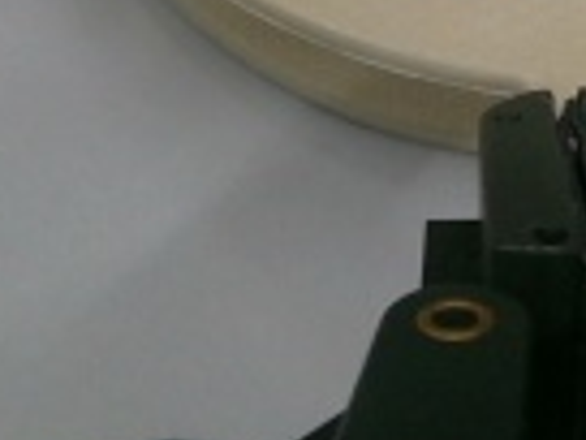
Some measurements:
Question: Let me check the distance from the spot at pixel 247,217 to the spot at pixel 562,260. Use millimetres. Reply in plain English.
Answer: Around 66 millimetres.

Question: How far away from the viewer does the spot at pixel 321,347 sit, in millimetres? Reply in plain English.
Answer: About 127 millimetres.

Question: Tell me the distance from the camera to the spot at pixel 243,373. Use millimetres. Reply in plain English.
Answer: I'd estimate 127 millimetres.

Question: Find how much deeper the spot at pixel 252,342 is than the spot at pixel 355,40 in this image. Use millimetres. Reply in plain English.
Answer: Approximately 22 millimetres.

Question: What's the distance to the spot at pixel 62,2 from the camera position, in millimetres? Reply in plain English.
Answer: That's 145 millimetres.

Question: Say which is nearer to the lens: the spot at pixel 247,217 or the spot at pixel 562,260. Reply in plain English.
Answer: It's the spot at pixel 562,260.

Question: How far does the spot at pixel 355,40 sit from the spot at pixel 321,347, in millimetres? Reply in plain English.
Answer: 43 millimetres

